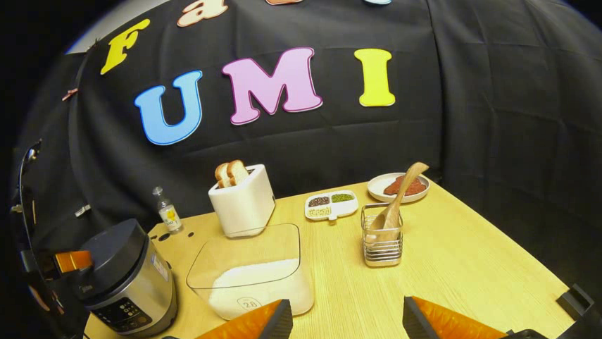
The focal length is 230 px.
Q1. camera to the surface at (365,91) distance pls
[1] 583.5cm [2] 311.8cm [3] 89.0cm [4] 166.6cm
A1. [3]

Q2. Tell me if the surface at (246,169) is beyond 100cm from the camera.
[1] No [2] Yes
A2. [1]

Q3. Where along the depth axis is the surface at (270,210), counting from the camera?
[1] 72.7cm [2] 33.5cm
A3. [1]

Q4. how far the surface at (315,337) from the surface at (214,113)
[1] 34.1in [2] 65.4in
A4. [1]

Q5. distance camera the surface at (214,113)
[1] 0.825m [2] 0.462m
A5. [1]

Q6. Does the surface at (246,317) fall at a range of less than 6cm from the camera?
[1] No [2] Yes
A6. [1]

